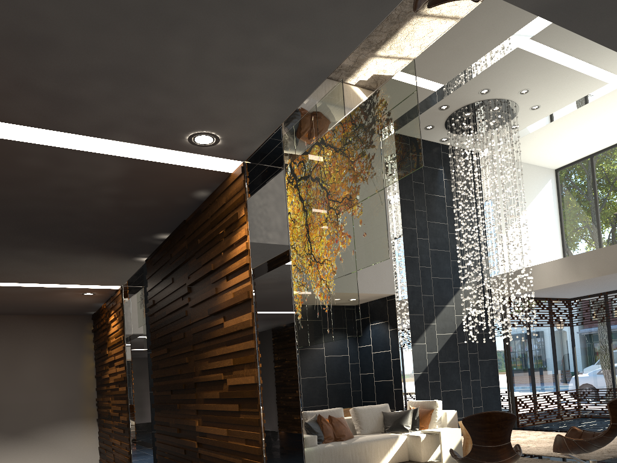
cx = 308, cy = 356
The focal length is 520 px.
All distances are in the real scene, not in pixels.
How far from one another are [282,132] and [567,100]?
27.4 ft

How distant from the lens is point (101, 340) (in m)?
8.82

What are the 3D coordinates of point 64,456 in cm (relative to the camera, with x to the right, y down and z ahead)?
(-433, 177, 923)

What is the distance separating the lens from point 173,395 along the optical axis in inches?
202

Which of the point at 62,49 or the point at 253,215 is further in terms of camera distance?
the point at 253,215

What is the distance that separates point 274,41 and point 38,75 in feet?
3.64

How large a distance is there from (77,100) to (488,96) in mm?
8202

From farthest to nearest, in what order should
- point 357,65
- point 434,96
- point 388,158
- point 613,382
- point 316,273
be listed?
1. point 613,382
2. point 434,96
3. point 316,273
4. point 388,158
5. point 357,65

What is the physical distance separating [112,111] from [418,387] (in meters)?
7.92

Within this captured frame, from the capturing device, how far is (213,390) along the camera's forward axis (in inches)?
163

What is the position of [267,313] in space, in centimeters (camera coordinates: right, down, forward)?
(-28, -29, 349)

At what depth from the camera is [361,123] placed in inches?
172

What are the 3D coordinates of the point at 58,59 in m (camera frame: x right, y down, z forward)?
(-1.11, -1.31, 2.30)

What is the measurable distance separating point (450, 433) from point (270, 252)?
15.8 ft

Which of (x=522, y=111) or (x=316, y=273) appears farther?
(x=522, y=111)

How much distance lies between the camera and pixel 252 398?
11.4 feet

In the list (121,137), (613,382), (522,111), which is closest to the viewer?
(121,137)

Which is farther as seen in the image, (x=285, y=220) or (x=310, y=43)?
(x=285, y=220)

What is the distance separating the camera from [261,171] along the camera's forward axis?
3.55 meters

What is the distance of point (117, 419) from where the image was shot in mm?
7826

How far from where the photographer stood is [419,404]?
829cm

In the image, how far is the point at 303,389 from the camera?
1003cm

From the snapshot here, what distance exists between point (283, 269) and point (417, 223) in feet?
23.6
